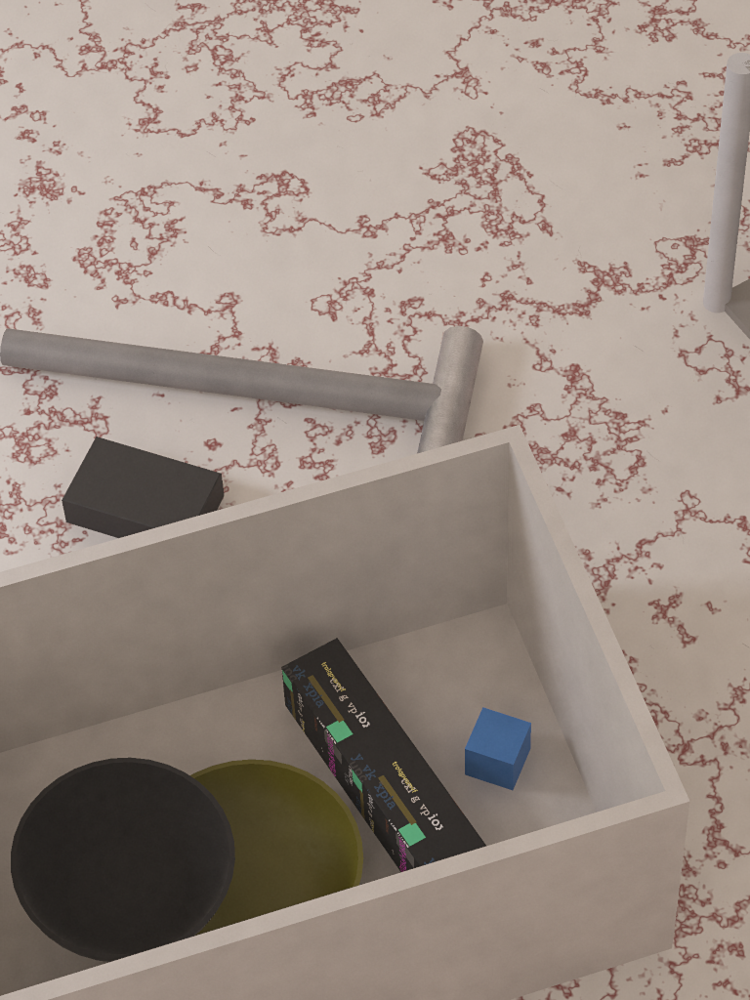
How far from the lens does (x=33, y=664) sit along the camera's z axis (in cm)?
163.5

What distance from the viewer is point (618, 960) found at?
1602mm

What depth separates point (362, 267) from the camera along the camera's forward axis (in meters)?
1.912

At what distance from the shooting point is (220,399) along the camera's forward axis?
1850mm

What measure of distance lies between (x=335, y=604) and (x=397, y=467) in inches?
4.75

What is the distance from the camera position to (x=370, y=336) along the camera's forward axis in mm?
1877

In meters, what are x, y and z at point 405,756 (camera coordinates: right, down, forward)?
(0.018, 0.148, 1.635)

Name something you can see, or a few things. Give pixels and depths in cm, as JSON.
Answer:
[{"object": "hammer", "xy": [270, 378], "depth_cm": 182.9}, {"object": "block", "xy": [497, 748], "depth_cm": 165.3}]

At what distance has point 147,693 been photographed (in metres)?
1.698

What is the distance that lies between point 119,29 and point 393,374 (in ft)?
1.234

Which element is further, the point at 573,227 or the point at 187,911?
the point at 573,227

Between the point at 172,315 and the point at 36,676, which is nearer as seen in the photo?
the point at 36,676

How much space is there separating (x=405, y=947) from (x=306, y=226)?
610mm

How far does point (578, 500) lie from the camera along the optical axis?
179.5 cm

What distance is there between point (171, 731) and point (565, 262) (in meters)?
0.443

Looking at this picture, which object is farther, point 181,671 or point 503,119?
point 503,119

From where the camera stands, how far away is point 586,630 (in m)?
1.553

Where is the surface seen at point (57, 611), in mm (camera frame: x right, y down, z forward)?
(-180, 63, 1601)
